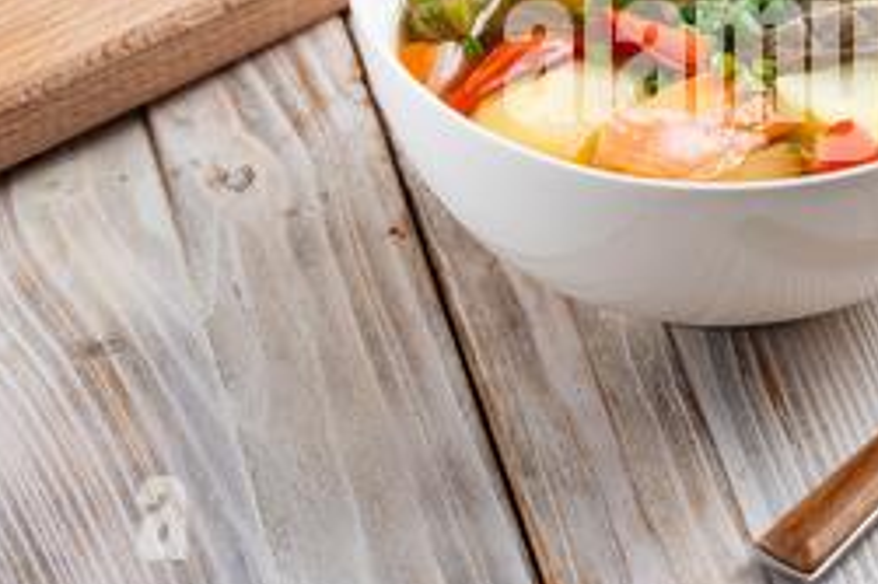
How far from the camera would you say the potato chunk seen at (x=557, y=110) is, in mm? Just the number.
603
